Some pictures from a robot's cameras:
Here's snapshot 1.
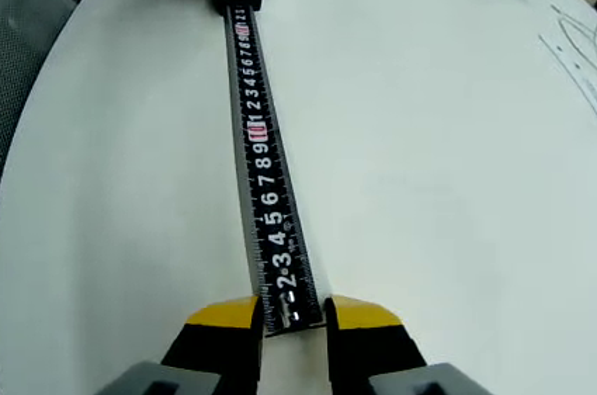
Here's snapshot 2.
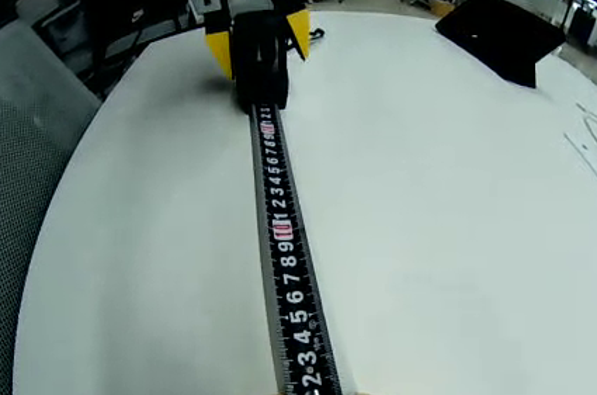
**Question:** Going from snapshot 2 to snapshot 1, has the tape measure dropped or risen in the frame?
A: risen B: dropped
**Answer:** A

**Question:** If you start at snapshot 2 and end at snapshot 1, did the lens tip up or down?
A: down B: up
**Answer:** A

